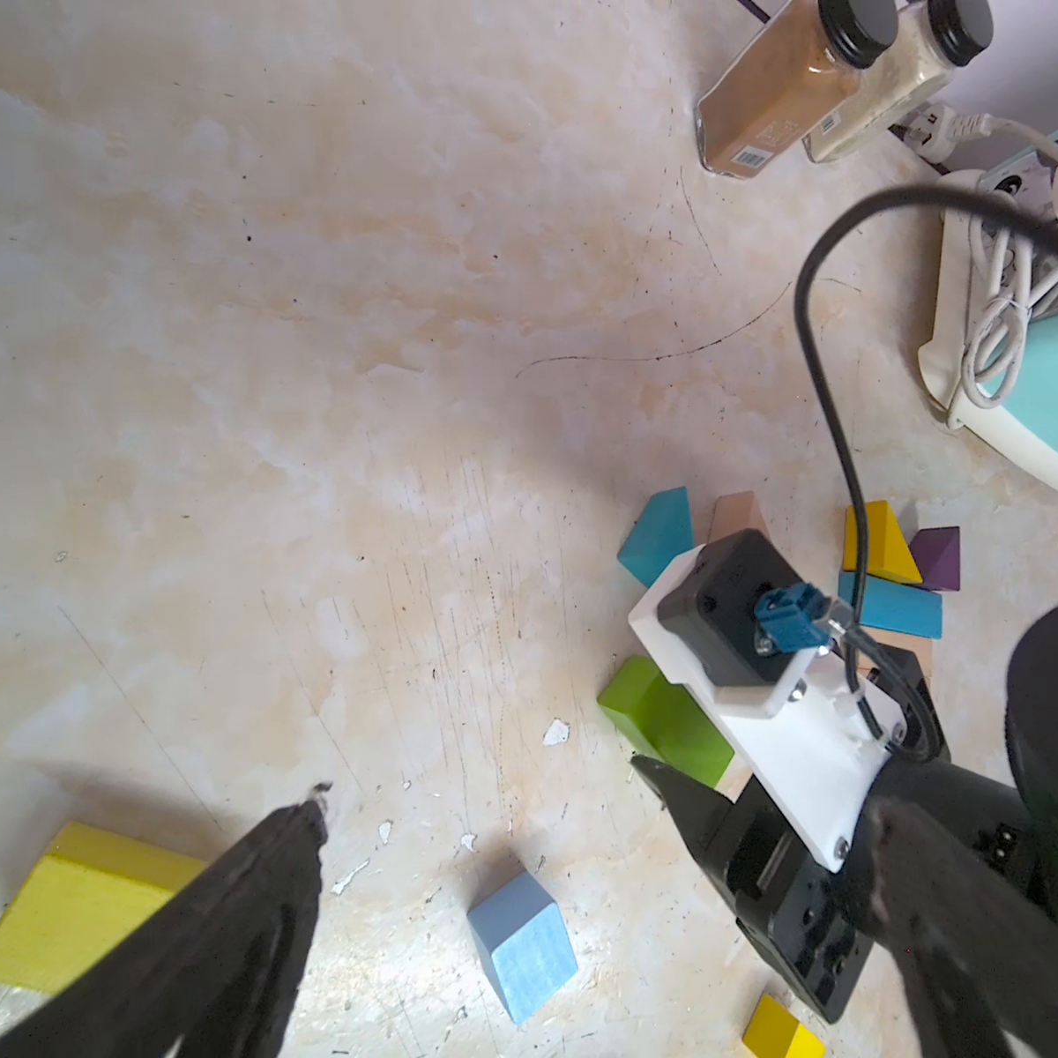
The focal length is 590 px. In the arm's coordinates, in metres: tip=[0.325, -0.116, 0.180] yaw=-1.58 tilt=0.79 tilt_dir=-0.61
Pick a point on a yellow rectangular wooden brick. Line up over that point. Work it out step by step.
Yellow rectangular wooden brick: pixel (101, 879)
Spot straight below the gripper: (382, 704)
Error right in the image ≈ -0.082 m
Error up in the image ≈ -0.036 m
Image right, in the arm's axes = (cos(yaw), sin(yaw)) = (cos(-1.58), sin(-1.58)) = (-0.009, -1.000)
Image up, in the arm's axes = (-sin(yaw), cos(yaw)) = (1.000, -0.009)
Move = error right × image right + error up × image up = -0.082 × (-0.009, -1.000) + (-0.036) × (1.000, -0.009) = (-0.035, 0.082) m
Goal = tip + move = (0.325, -0.116) + (-0.035, 0.082) = (0.290, -0.034) m
Length of the move = √((-0.035)² + 0.082²) = 0.089 m
Already lined up (within 0.02 m)? 0.089 ≥ 0.02, so no
